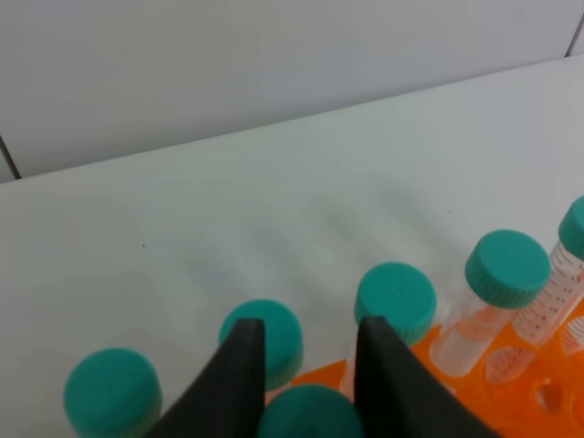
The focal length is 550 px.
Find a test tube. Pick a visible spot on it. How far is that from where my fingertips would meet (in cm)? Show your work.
Where the fingertips would meet: at (311, 357), depth ≈ 12.4 cm
Test tube: at (310, 413), depth ≈ 10.0 cm
Forward = object depth − fingertip depth = 10.0 − 12.4 = -2.4 cm
Right of the fingertips ≈ -0.1 cm
Down from the fingertips ≈ 0.4 cm
Distance = √(forward² + right² + down²) = √((-2.4)² + (-0.1)² + 0.4²) = 2.4 cm
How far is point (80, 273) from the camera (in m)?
0.275
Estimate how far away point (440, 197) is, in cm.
31.9
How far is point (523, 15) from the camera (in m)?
0.389
